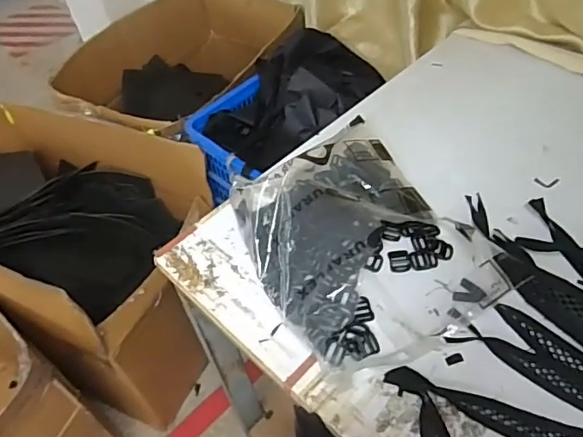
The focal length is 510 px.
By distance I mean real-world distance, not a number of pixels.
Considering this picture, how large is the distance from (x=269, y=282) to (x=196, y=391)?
2.655ft

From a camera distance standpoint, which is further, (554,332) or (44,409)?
(44,409)

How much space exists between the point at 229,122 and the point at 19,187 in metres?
0.53

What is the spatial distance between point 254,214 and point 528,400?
37.5 cm

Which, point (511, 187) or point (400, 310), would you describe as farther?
point (511, 187)

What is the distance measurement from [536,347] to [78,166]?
112.3cm

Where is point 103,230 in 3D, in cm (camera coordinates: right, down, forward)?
(-43.9, 2.2, 124.1)

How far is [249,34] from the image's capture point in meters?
1.67

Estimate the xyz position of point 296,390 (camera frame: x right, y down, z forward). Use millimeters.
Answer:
(7, 186, 582)

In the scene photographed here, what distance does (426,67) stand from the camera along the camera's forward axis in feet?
3.09

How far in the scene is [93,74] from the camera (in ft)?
4.69

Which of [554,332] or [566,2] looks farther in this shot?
[566,2]

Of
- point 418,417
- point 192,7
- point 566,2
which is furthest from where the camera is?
point 192,7

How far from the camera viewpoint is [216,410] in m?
1.31

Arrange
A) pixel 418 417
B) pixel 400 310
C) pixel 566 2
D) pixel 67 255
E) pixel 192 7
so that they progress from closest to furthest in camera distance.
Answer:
pixel 418 417
pixel 400 310
pixel 566 2
pixel 67 255
pixel 192 7

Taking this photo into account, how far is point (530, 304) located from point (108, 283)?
34.80 inches

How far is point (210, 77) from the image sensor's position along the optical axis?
70.21 inches

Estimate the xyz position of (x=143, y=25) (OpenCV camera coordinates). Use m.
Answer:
(-0.436, -0.577, 1.503)

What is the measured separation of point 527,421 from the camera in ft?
1.71

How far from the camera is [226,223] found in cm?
73.7

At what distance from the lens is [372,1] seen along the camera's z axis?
1.27 metres

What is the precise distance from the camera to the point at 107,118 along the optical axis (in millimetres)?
1194

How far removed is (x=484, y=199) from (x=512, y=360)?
24.2cm
